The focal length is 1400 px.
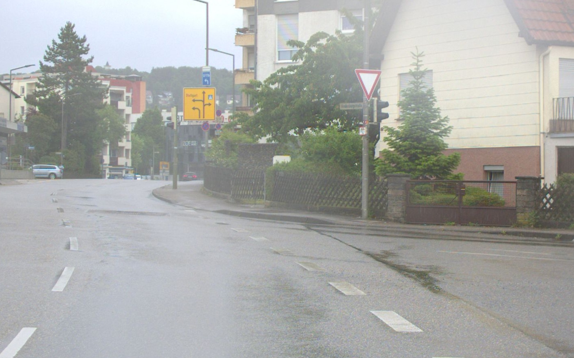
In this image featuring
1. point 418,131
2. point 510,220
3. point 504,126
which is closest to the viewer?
point 510,220

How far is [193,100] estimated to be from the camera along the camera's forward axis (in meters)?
63.4

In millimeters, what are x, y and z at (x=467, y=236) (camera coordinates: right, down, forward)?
(3509, 1109, 27087)

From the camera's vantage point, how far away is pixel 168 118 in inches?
2502

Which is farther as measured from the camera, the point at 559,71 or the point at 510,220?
the point at 559,71

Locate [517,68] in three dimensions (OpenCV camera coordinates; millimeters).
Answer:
(5781, -2754, 35023)

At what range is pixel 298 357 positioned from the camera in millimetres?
10782

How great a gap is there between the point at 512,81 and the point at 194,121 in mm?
30248

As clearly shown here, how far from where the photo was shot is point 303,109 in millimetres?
43034

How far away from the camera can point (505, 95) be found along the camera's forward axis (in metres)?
35.4

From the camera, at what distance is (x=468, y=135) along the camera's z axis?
121 feet

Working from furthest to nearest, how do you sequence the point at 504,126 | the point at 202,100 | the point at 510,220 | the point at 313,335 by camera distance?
the point at 202,100
the point at 504,126
the point at 510,220
the point at 313,335

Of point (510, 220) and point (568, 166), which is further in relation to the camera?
point (568, 166)

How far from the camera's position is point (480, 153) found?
1433 inches

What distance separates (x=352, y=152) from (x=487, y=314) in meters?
24.1

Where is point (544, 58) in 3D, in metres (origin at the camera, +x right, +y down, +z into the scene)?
(6.29, -2.92, 34.06)

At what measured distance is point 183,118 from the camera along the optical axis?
52065mm

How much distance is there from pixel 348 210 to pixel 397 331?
861 inches

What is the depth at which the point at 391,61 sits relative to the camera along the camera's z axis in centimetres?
4030

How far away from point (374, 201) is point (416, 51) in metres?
7.36

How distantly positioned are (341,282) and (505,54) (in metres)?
19.9

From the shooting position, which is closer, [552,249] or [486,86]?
[552,249]

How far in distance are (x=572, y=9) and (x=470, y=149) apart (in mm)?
4631
